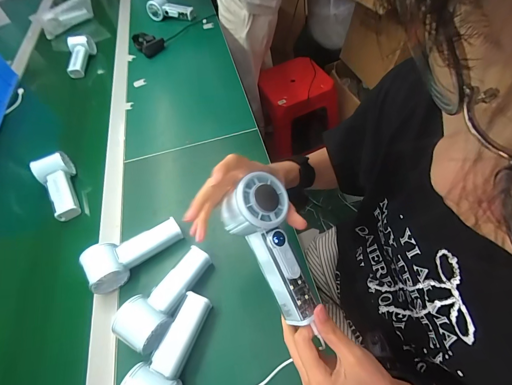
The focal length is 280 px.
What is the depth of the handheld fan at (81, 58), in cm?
84.9
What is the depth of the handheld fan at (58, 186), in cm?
54.9
